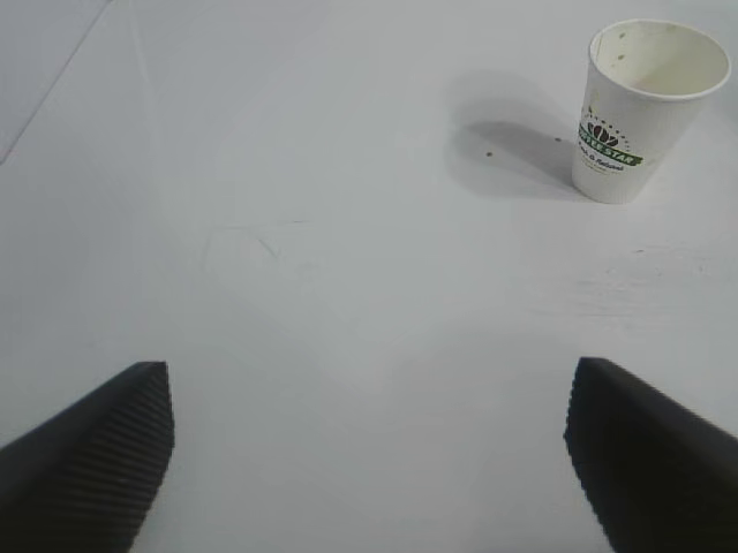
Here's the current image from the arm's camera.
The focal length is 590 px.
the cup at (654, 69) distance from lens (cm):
42.6
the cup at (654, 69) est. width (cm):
7.4
